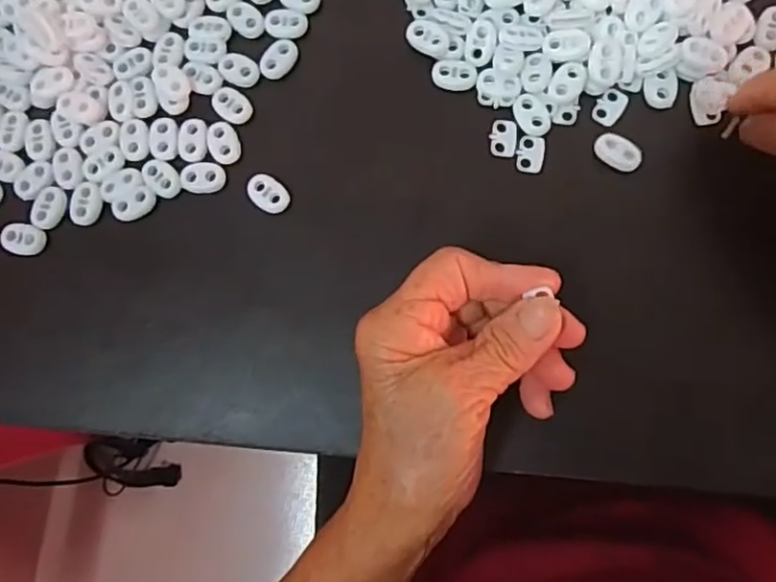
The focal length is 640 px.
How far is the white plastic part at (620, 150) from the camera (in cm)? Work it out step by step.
Endpoints: (595, 139), (640, 166)
Actual size: about 2.5 cm
Apparent size = sqrt((640 - 595)^2 + (166 - 139)^2) = 52 px
Distance from the camera = focal length * actual size / apparent size = 640 * 2.5 / 52 = 30.8 cm
